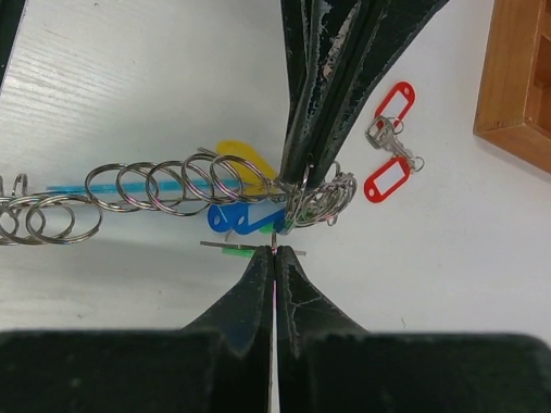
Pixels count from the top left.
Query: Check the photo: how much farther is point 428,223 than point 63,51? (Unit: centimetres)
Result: 12.3
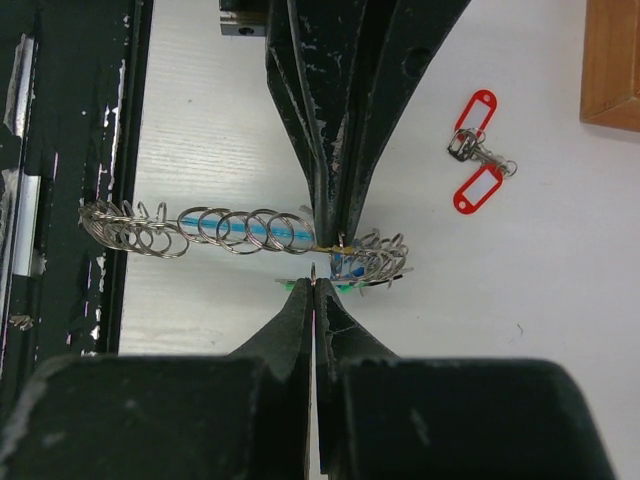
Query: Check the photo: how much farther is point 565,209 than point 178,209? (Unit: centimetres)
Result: 4.4
